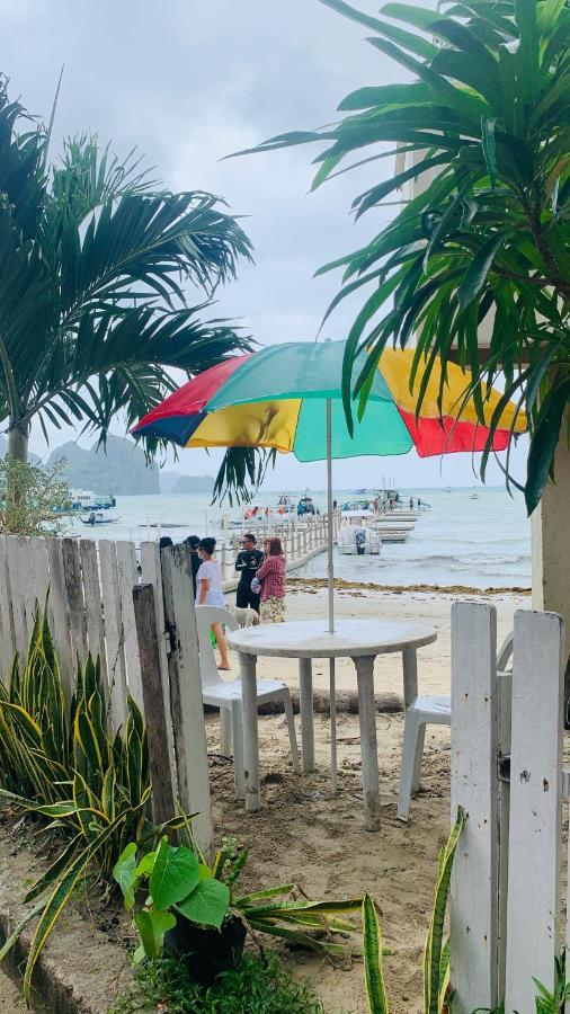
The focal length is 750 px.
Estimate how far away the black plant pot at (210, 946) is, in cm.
191.7
